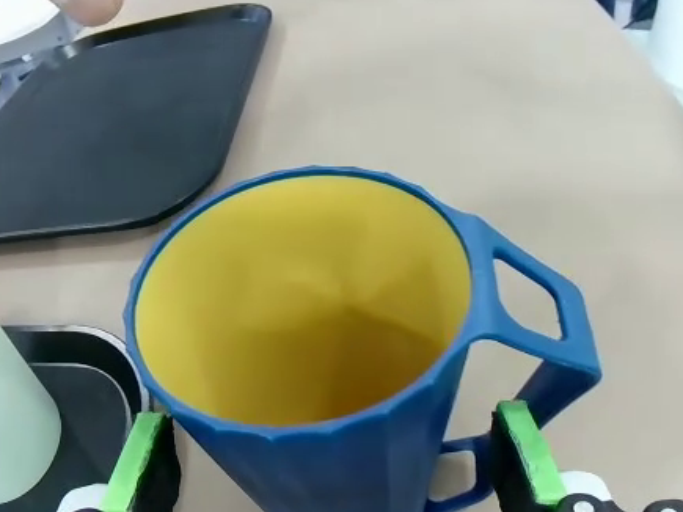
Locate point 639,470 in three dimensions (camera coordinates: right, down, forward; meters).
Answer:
(0.117, 0.083, 0.190)

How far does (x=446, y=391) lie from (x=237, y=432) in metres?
0.042

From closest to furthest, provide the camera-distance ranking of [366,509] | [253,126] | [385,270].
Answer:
[366,509] → [385,270] → [253,126]

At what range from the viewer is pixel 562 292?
5.14 inches

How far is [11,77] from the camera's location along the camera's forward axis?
300.4 centimetres

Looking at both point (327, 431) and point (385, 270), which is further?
point (385, 270)

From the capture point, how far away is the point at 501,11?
496mm

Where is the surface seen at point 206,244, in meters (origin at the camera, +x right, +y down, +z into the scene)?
(-0.035, -0.003, 0.145)

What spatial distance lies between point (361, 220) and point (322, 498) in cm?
7.3

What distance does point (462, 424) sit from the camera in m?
0.218

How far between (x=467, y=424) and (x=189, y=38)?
1.540 feet

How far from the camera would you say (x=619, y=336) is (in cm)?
23.5

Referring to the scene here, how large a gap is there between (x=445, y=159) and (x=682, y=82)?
464 mm

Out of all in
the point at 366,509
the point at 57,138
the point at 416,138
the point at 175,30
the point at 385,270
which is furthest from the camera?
the point at 175,30

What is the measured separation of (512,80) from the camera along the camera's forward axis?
15.75 inches

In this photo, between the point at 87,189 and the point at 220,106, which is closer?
the point at 87,189

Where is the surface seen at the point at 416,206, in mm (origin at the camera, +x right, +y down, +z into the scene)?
(19, -12, 139)

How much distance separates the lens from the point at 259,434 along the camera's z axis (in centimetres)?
9.7

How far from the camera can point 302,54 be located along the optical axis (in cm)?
47.1

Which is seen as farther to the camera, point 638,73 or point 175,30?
point 175,30

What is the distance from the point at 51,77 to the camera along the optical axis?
52.8 cm

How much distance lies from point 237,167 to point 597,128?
240mm
